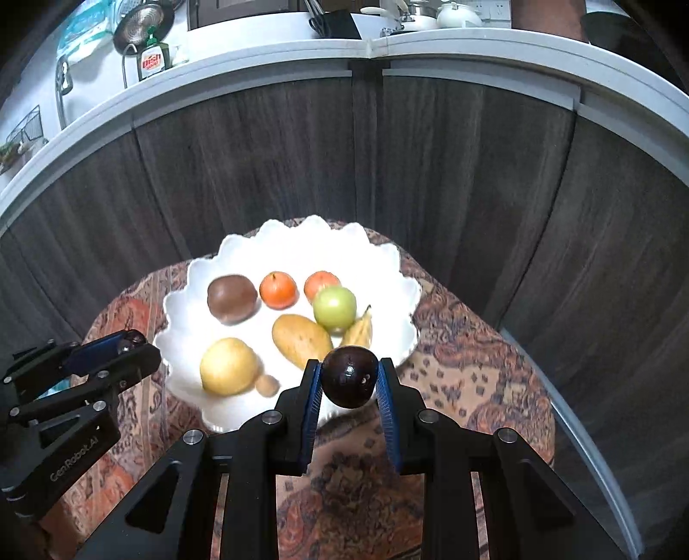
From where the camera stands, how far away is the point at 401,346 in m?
0.23

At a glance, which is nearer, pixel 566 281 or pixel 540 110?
pixel 540 110

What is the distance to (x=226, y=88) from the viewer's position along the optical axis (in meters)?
0.30

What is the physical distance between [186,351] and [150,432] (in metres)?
0.11

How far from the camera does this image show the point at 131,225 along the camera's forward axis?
0.37 metres

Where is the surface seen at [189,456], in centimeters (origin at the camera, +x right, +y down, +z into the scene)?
(-4.3, 4.4, 5.3)

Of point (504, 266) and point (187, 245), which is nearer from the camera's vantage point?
point (504, 266)

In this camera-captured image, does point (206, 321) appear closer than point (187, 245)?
Yes

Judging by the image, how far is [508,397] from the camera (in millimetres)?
231

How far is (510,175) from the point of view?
0.798 ft

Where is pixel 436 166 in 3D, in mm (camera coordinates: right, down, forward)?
(134, -198, 355)

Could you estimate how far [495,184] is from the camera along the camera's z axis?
0.887 ft

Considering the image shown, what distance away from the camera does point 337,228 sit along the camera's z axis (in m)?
0.46

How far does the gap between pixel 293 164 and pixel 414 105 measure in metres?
0.25

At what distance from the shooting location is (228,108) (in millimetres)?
328

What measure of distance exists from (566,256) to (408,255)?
237 mm

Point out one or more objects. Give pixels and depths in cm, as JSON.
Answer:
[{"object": "green apple", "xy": [335, 308], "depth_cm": 26.5}, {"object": "banana", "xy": [360, 331], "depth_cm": 26.3}, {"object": "brown kiwi", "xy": [231, 298], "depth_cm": 28.8}, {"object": "round dark plum", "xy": [350, 378], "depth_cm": 10.7}, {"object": "yellow lemon", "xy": [228, 366], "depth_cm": 22.2}, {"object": "small brown nut-like fruit", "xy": [267, 384], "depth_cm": 23.9}]

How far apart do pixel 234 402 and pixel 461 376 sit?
9.22 inches
